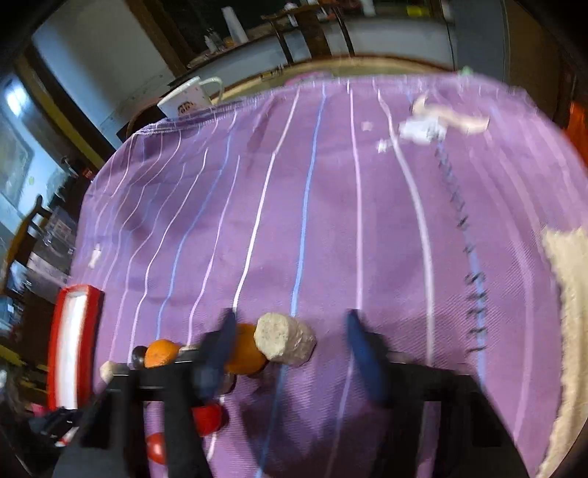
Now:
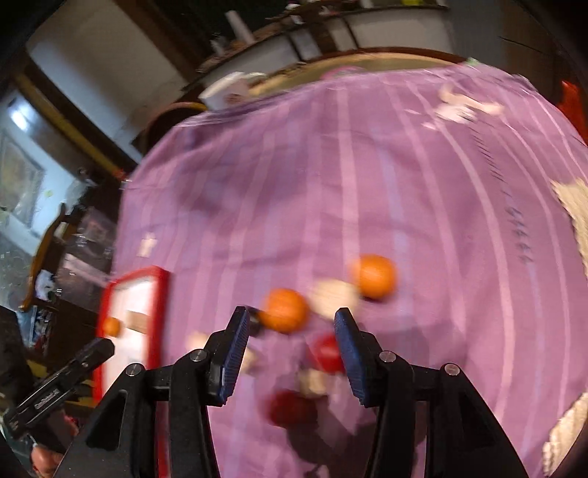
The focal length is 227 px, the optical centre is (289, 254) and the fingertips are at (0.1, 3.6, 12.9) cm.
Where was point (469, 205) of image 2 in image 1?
[407, 266]
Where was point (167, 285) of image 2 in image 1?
[97, 305]
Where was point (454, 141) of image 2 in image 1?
[407, 166]
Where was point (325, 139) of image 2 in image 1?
[254, 159]
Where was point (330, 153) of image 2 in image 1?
[252, 178]
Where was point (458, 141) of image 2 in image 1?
[412, 167]
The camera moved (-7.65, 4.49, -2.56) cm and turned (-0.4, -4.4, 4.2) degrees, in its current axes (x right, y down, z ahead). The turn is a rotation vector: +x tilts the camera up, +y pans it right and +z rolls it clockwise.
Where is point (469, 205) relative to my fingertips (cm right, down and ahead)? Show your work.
Same point in image 1: (407, 266)
Lens distortion: too large to triangulate
Depth by eye ≈ 15.4 cm
Right of the camera ≈ 16.3 cm
Down from the camera ≈ -4.4 cm
From the fingertips = (right, down, depth) - fingertips = (16.3, -4.4, 15.4) - (0.1, 3.6, 12.9) = (16.2, -8.0, 2.5) cm
Would closing now pinch that exact spot? no
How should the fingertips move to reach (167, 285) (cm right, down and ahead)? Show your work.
Same point in image 1: (97, 305)
Lens distortion: too large to triangulate
Depth by eye ≈ 26.9 cm
Right of the camera ≈ -16.3 cm
Down from the camera ≈ 4.2 cm
From the fingertips = (right, down, depth) - fingertips = (-16.3, 4.2, 26.9) - (0.1, 3.6, 12.9) = (-16.4, 0.6, 14.0) cm
Would closing now pinch that exact spot? no
